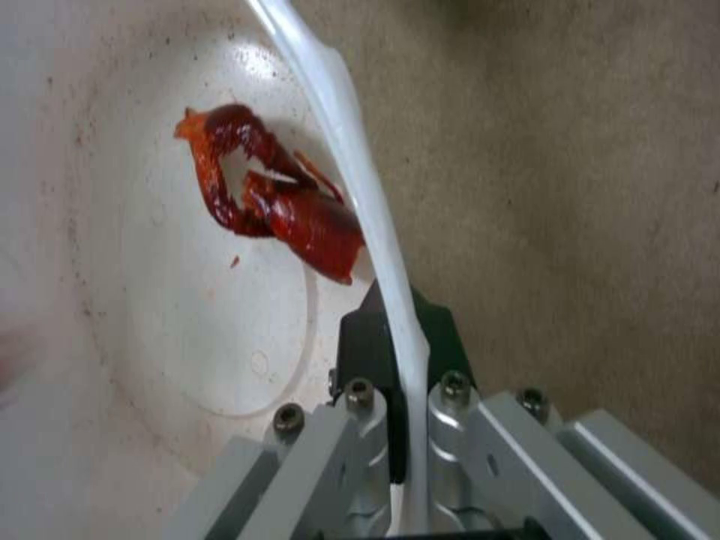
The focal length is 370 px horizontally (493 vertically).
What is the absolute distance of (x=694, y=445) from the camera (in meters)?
0.587

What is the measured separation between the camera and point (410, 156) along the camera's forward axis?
2.484 feet

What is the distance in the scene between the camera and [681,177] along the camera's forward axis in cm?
54.4

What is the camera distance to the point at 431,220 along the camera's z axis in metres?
0.753

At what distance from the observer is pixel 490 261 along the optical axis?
27.76 inches

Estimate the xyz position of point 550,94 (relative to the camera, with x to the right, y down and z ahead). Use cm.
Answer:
(32.7, -22.7, 62.2)

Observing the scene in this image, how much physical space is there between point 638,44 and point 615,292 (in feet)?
0.958

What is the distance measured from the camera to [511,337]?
705 mm

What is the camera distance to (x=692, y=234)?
0.546 m

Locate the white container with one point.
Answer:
(172, 315)

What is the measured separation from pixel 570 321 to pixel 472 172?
0.883 feet

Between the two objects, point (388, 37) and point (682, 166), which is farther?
point (388, 37)

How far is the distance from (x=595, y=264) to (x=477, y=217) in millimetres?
207

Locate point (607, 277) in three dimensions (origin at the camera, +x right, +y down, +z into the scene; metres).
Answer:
(0.415, 0.009, 0.609)

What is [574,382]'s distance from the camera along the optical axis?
0.661m

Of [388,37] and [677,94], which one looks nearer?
[677,94]

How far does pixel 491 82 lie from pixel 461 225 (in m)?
0.203
